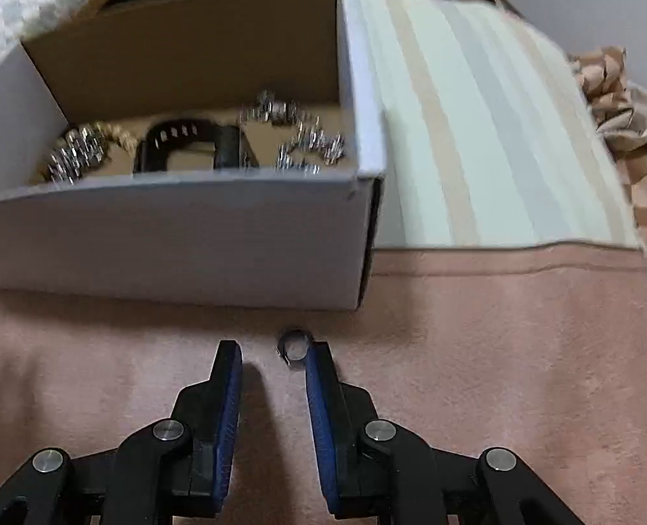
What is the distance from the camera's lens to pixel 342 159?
0.574 feet

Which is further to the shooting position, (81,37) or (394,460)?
(81,37)

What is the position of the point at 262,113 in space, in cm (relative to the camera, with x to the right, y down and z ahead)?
(-3.0, -7.6, 19.2)

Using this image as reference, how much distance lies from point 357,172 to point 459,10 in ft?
0.84

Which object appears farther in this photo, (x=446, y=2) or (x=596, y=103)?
(x=596, y=103)

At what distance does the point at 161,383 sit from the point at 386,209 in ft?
0.37

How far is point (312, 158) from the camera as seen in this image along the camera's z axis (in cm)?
17.6

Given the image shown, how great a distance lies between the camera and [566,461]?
11.1 centimetres

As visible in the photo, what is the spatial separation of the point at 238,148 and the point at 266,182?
6.5 centimetres

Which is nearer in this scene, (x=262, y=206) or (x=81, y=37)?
(x=262, y=206)

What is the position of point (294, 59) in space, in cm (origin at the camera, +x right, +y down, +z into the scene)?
(-1.2, -9.8, 17.4)

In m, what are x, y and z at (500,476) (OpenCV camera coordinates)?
(0.037, 0.043, 0.066)

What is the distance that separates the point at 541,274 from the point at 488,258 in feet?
0.08

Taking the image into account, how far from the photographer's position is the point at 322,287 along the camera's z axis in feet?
0.41

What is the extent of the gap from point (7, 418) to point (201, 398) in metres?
0.11

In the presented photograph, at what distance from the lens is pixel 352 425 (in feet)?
0.28

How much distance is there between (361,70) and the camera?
0.321 feet

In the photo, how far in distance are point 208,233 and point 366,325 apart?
67 mm

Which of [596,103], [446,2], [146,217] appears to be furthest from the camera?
[596,103]

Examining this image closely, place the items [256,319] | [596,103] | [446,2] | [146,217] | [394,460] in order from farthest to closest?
[596,103] → [446,2] → [256,319] → [146,217] → [394,460]

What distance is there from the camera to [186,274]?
12.2cm

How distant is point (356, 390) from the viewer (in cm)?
9.8

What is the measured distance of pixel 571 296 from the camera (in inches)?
5.56
